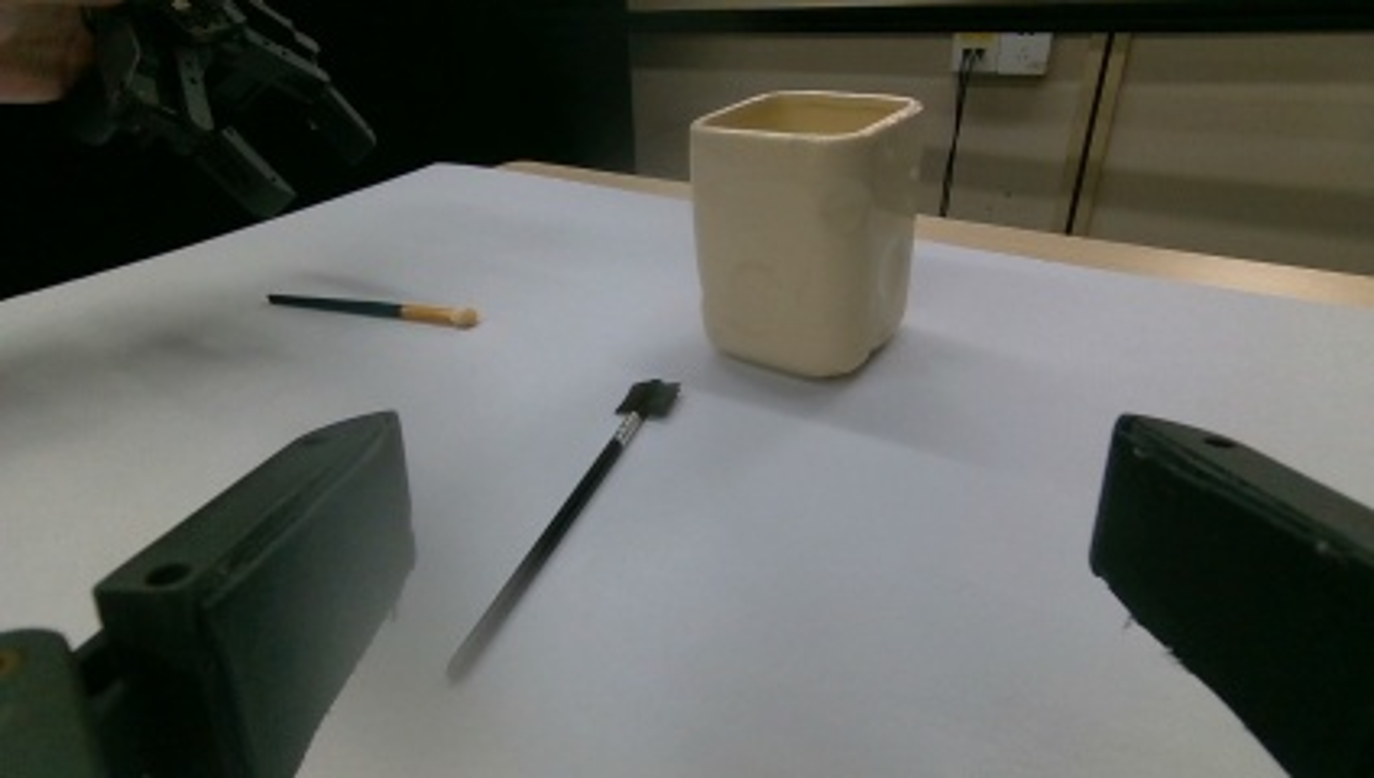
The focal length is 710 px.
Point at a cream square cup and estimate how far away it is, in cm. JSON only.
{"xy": [805, 153], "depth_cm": 26.4}
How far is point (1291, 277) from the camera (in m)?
0.417
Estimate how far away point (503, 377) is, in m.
0.348
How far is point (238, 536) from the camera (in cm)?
6.0
